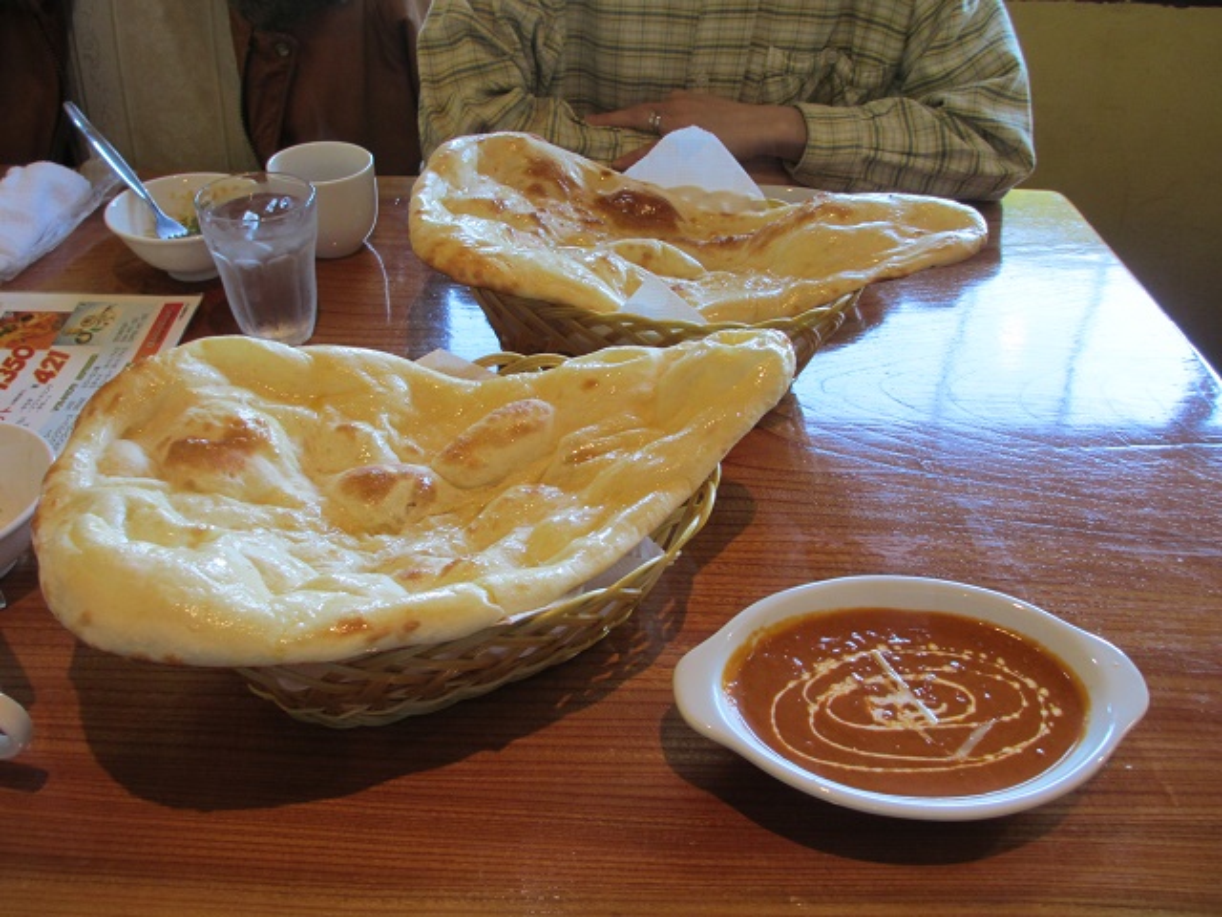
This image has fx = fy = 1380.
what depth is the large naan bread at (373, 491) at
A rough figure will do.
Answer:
approximately 66 cm
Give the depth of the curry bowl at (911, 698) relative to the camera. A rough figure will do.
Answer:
approximately 61 cm
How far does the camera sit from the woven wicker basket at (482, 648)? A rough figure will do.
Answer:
approximately 59 cm
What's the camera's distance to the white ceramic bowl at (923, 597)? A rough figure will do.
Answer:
approximately 65 cm
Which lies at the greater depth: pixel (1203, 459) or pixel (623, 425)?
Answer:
pixel (1203, 459)
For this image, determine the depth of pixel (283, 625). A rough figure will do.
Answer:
approximately 55 cm
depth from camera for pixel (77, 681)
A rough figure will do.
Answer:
approximately 66 cm
